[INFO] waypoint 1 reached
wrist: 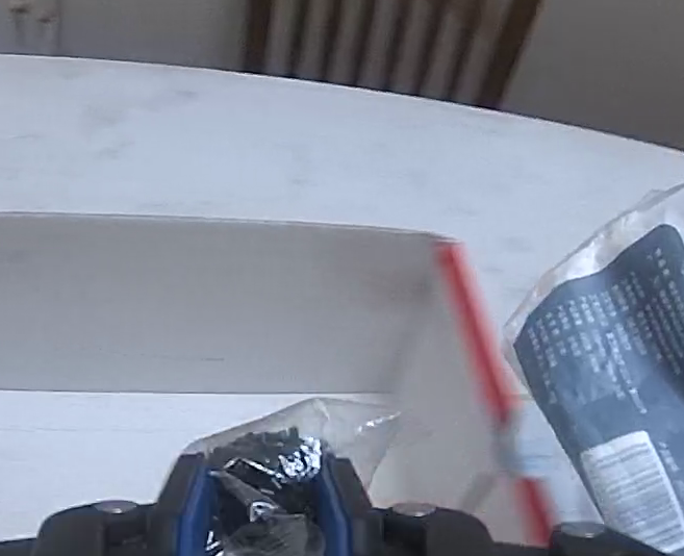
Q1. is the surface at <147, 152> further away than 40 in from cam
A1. No

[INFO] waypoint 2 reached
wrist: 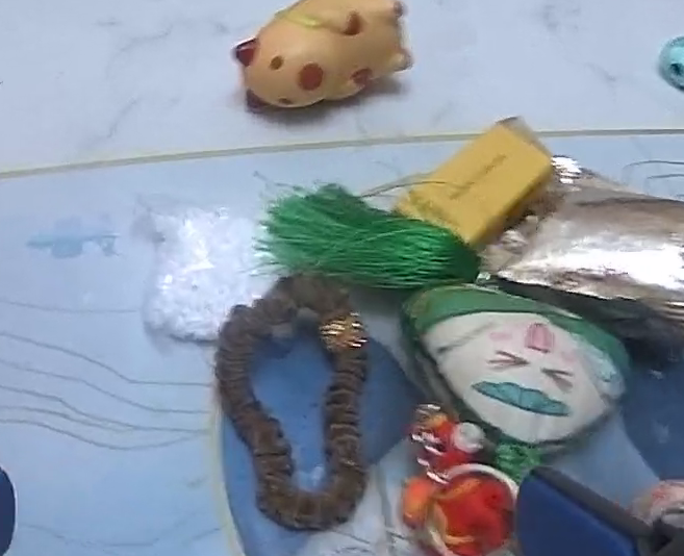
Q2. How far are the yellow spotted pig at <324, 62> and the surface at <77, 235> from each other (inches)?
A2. 4.8 in

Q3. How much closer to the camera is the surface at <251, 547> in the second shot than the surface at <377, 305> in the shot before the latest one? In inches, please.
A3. 5.1 in

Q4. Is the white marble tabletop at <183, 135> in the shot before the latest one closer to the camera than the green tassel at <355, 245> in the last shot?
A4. No

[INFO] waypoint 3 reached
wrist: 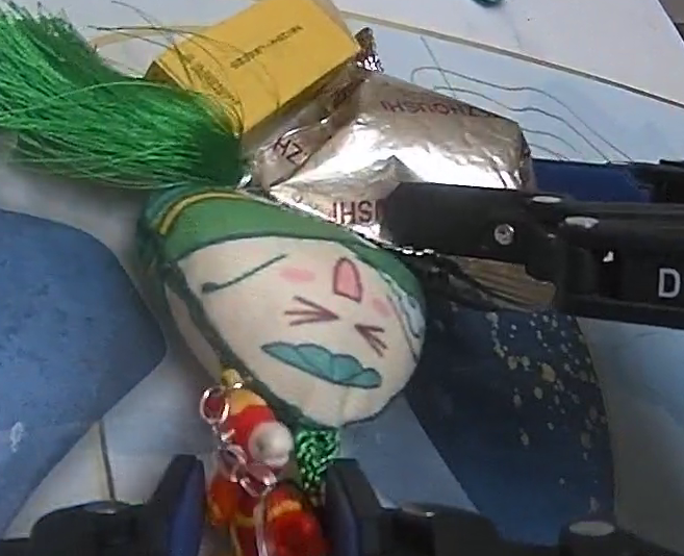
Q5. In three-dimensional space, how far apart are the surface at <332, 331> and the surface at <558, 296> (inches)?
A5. 1.9 in

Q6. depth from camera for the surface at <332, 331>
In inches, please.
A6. 6.4 in

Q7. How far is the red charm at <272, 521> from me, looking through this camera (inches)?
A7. 5.6 in

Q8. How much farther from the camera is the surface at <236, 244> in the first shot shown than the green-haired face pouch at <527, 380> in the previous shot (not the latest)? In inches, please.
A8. 3.7 in

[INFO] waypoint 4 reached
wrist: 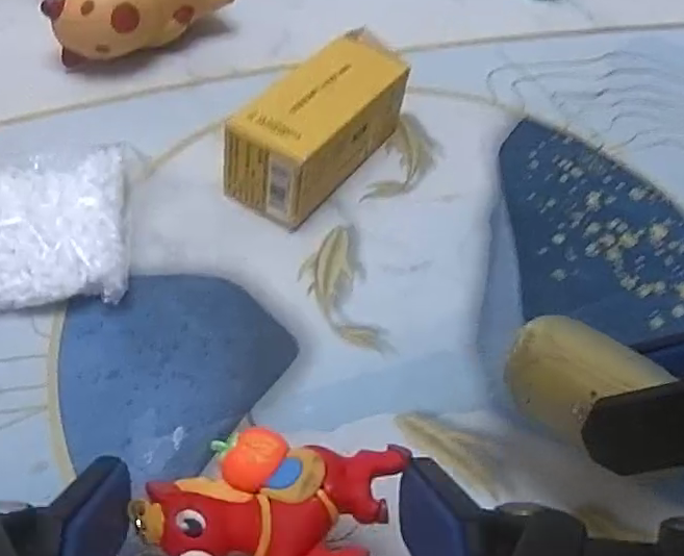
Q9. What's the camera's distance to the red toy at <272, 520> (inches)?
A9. 5.9 in

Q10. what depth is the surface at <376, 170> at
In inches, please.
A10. 10.9 in

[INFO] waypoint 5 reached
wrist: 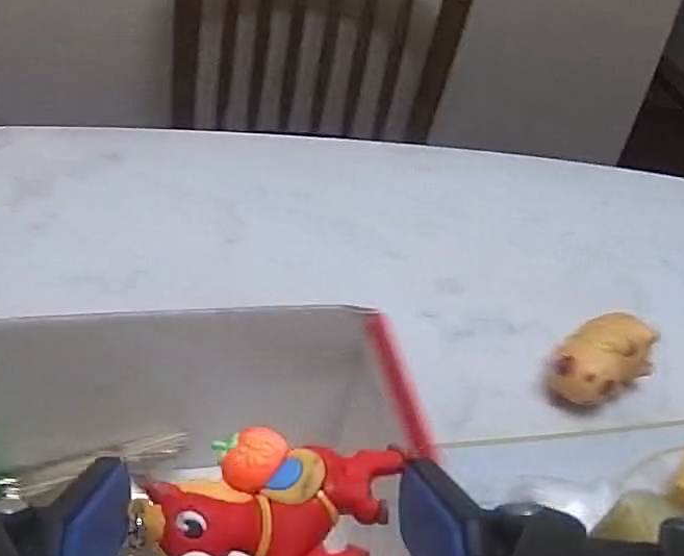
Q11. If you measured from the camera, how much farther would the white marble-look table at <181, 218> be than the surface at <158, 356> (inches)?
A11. 8.0 in

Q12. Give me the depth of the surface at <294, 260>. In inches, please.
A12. 20.3 in

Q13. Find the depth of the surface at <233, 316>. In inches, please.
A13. 12.5 in

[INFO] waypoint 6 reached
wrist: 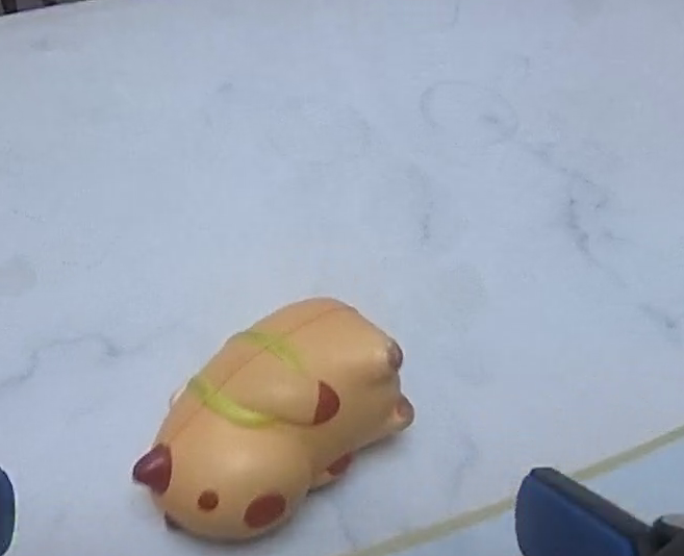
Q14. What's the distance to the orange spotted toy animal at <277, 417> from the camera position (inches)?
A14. 7.5 in

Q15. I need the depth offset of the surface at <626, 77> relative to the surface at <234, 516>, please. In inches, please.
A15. 7.5 in

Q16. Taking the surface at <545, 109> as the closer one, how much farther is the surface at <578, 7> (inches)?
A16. 2.6 in

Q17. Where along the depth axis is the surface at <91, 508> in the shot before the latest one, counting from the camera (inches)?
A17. 4.6 in

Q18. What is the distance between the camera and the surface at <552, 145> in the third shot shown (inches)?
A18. 13.4 in

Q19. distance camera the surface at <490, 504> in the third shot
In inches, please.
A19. 8.9 in

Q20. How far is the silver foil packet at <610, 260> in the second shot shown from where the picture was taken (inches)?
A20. 10.4 in

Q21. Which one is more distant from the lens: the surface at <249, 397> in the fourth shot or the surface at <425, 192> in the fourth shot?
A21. The surface at <425, 192> in the fourth shot

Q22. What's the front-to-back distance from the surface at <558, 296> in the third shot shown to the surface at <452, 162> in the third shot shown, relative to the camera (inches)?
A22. 2.2 in

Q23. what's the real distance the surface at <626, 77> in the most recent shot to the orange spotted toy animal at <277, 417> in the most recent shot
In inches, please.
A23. 11.2 in

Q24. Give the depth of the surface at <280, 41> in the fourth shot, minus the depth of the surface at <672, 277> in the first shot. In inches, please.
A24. 5.7 in

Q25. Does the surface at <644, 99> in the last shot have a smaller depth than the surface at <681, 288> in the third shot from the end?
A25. No

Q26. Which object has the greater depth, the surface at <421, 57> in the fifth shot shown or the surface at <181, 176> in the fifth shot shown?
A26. The surface at <421, 57> in the fifth shot shown

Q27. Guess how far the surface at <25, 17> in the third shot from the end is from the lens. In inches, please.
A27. 12.3 in

